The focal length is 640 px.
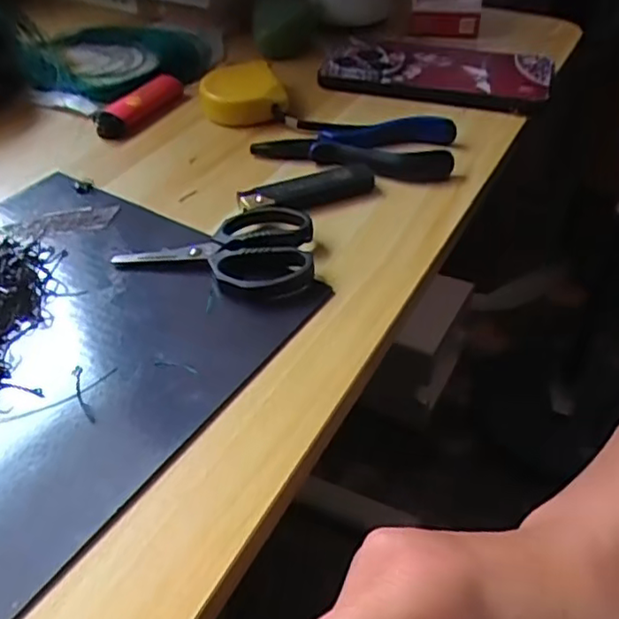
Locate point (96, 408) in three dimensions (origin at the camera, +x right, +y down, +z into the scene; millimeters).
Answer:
(-86, 40, 259)

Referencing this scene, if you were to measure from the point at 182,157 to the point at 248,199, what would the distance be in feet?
0.29

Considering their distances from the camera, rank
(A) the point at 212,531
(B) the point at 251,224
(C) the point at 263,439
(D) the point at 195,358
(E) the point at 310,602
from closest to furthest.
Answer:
(A) the point at 212,531, (C) the point at 263,439, (D) the point at 195,358, (B) the point at 251,224, (E) the point at 310,602

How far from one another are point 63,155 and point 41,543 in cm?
27.3

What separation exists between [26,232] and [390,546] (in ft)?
0.84

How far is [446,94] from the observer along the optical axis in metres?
0.45

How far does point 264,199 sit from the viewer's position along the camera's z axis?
350mm

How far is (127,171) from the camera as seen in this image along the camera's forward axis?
40.0 cm

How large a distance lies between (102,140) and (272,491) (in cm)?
28.4

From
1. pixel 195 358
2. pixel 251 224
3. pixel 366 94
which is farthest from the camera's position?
pixel 366 94

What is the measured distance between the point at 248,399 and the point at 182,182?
0.19 metres

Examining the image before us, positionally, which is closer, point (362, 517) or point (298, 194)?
point (298, 194)

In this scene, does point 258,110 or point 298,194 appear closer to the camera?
point 298,194

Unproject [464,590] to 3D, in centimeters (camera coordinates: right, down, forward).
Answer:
(4.7, 8.4, 19.3)

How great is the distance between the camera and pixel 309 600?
105.8cm

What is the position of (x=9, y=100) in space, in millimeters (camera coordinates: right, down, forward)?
(-219, -153, 468)

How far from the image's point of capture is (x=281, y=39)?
1.895 ft

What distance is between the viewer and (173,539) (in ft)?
0.71

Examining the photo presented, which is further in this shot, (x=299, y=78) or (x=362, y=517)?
(x=362, y=517)

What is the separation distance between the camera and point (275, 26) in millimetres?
574

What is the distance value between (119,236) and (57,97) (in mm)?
184

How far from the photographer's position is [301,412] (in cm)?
26.0

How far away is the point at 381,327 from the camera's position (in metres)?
0.29
